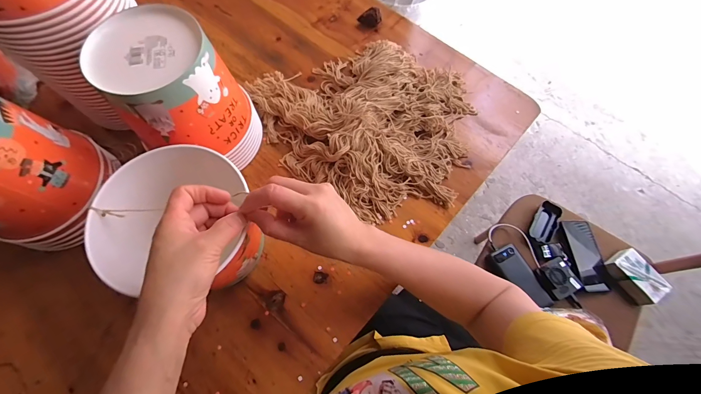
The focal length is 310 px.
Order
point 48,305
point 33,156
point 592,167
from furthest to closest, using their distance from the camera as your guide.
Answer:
point 592,167 → point 48,305 → point 33,156

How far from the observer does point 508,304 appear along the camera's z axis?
36.9 cm

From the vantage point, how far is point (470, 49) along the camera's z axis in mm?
1606

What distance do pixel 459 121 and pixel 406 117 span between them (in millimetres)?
101

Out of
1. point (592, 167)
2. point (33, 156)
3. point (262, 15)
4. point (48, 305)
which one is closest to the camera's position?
point (33, 156)

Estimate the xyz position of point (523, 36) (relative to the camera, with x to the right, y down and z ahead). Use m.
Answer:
(0.763, -0.709, 1.363)

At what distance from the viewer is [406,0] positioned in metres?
1.08

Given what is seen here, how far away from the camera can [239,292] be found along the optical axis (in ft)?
1.39

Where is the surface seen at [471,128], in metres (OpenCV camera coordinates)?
(0.206, -0.115, 0.523)

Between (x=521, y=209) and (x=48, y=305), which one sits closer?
(x=48, y=305)

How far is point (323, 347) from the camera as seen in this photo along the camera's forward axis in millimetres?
401

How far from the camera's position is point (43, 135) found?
36.1 centimetres

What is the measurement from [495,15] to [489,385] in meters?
1.59

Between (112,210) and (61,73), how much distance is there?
0.23 metres

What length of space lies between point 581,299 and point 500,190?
0.61 metres

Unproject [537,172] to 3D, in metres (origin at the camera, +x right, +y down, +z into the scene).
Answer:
(0.770, -0.099, 1.271)

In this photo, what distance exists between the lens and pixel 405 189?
47.4cm

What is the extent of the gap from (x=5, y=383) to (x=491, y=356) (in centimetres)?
57.0

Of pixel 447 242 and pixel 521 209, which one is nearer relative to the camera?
pixel 521 209

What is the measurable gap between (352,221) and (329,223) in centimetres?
4.0

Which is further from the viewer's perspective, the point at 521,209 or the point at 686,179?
the point at 686,179

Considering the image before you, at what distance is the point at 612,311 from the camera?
2.236 ft

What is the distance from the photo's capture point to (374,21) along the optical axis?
22.95 inches
